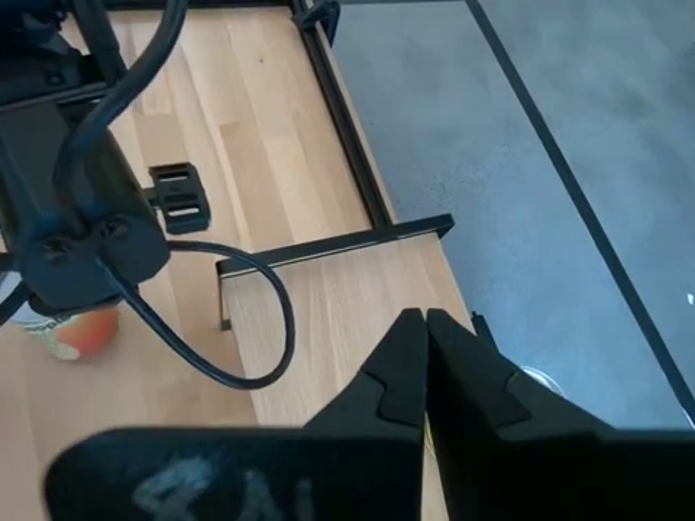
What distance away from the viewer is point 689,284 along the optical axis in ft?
5.80

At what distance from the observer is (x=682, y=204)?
1922mm

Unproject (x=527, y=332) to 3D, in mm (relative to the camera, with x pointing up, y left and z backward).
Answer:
(-238, -601, -1535)

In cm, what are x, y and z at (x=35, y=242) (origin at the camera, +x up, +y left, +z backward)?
(0.7, 12.3, -19.1)

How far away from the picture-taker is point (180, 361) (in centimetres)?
48.3

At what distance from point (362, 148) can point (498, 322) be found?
3.568 ft

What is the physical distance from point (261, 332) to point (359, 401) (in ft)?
1.02

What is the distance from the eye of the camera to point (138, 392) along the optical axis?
0.46 metres

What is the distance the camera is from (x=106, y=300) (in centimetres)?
23.5

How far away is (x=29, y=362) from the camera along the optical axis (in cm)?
45.3

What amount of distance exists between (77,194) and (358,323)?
238 mm

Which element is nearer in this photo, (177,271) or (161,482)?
(161,482)

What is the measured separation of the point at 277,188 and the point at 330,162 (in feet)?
0.27

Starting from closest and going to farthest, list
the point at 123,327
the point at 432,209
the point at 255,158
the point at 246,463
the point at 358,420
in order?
the point at 246,463
the point at 358,420
the point at 123,327
the point at 255,158
the point at 432,209

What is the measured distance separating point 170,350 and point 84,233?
311mm

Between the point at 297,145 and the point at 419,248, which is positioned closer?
the point at 419,248

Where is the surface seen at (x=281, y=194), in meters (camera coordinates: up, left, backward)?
(0.080, 0.079, -0.578)

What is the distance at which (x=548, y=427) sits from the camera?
0.06m

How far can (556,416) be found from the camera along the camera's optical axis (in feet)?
0.20

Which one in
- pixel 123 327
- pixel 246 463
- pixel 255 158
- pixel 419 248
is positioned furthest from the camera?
pixel 255 158

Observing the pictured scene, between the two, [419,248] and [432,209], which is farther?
[432,209]

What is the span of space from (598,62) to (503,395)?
2.55 m

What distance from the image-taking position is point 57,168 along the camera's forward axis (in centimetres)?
19.0
